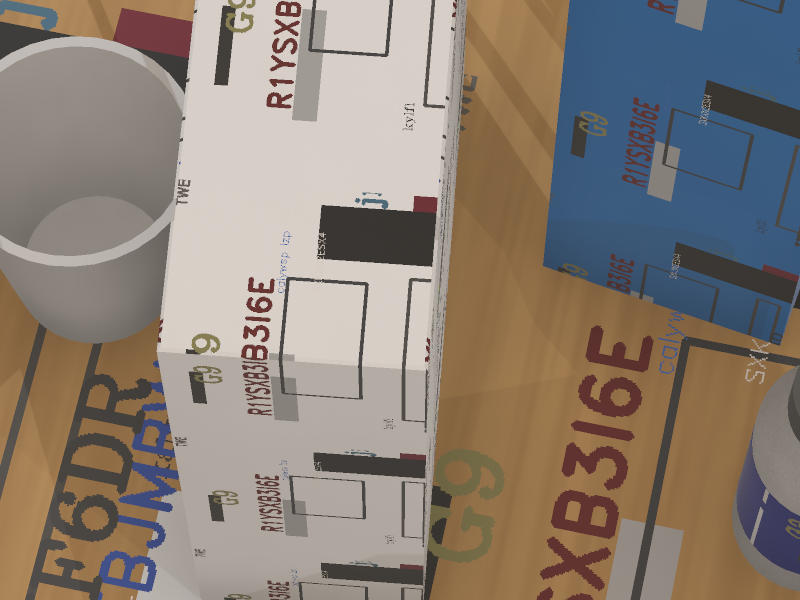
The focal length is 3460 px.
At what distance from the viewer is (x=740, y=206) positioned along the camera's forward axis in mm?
913

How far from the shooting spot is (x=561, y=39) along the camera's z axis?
1026mm

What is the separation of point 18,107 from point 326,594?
15.8cm

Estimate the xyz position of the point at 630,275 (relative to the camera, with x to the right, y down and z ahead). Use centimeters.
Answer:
(6.5, -0.7, 98.1)

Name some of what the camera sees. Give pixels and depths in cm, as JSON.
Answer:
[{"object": "cup", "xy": [87, 184], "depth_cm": 99.6}]

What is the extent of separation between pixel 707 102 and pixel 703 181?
46mm

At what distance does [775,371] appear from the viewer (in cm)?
98.6

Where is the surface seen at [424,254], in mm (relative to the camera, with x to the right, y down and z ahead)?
(6, -10, 792)

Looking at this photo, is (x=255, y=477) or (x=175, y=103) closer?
(x=255, y=477)

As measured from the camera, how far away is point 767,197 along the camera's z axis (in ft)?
2.961

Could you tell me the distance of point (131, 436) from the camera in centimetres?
97.9

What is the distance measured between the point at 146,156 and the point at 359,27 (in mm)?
171

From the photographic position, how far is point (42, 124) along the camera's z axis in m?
0.963

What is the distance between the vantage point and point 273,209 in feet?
2.614

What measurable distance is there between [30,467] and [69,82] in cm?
11.1

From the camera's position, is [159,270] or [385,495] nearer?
[385,495]

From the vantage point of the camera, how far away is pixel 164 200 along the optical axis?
98.0 centimetres

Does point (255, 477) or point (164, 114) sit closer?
point (255, 477)
